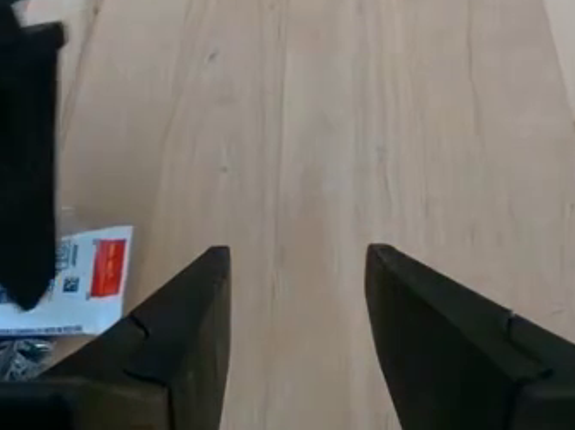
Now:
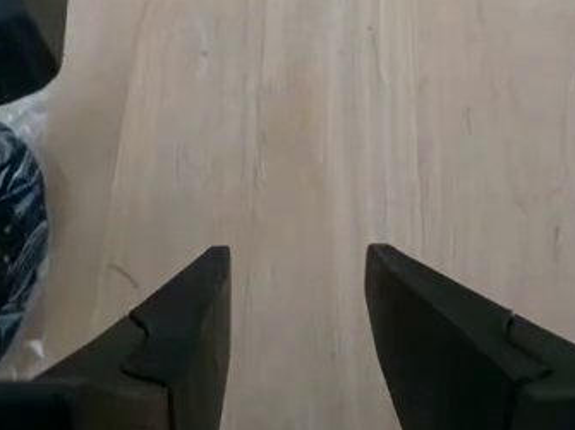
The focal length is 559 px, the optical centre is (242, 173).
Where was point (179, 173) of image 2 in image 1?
hidden
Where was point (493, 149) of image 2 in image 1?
[497, 270]
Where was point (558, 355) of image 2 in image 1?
on the gripper
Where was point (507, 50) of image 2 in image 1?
[506, 174]
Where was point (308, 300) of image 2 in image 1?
[326, 417]
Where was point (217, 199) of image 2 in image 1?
[237, 312]
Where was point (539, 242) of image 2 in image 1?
hidden
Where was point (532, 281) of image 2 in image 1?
hidden
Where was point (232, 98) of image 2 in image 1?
[251, 213]
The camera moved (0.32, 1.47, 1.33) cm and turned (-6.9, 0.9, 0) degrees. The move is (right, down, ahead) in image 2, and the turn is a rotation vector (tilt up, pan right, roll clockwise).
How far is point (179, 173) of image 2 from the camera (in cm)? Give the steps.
In image 1: hidden, so can't triangulate
Depth: about 17.2 cm
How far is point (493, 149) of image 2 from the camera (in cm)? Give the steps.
In image 1: (497, 270)
Lens distortion: small
Corrected for the turn = (497, 270) rotated by (6.9, -0.9, 0) degrees = (483, 201)
Parallax in y = 201 - 149 = 52 px
Pixels from centre = 201 - 173 = 28 px
Depth = (focal length * move down - pixels from centre * move ahead) / parallax = (559 * 1.47 - 28 * 1.33) / 52 = (821.73 - 37.24) / 52 = 784.49 / 52 = 15.1 cm
